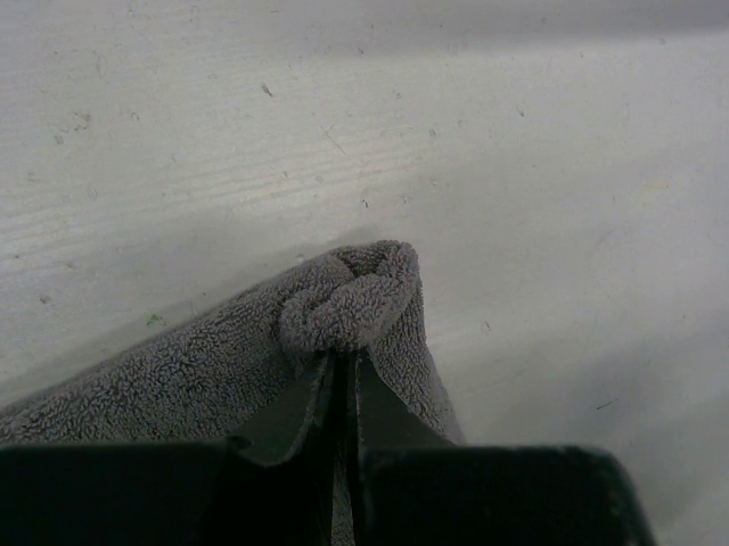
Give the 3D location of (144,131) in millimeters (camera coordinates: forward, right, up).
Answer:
(145, -75, 48)

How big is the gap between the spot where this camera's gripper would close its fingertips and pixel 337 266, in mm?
30

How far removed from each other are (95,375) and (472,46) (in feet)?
0.611

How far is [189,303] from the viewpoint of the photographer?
0.154 metres

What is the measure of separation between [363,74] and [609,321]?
0.534ft

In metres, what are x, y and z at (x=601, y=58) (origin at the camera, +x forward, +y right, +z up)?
(0.201, 0.106, 0.100)

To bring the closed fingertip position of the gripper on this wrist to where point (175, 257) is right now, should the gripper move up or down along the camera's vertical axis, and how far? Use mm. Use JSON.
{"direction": "up", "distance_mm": 31}

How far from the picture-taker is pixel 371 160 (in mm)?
171

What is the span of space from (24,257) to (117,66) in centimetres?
6.7

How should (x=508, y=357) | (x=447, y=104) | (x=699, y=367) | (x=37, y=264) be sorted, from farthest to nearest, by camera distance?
1. (x=699, y=367)
2. (x=508, y=357)
3. (x=447, y=104)
4. (x=37, y=264)

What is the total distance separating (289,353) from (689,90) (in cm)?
23.3

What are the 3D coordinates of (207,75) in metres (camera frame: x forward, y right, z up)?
(0.150, -0.056, 0.068)

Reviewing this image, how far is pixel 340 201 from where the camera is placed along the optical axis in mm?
168

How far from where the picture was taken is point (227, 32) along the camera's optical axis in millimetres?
150

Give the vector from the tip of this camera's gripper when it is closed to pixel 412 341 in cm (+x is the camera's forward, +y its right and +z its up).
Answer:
(1.9, 2.4, 0.0)

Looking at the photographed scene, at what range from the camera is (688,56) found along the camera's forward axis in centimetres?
21.8

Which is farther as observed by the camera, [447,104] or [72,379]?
[447,104]

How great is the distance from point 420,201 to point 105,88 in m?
0.116

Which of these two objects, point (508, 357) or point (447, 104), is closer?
point (447, 104)

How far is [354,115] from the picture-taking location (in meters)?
0.167

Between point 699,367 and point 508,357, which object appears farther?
point 699,367

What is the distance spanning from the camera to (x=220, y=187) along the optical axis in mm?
154

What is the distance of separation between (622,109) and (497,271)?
101mm

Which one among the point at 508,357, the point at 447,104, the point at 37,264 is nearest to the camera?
the point at 37,264

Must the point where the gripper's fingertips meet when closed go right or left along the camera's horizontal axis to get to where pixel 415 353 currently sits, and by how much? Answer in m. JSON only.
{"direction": "right", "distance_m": 0.025}

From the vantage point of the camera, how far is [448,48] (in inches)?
6.96

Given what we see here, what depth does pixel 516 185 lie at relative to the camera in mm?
193
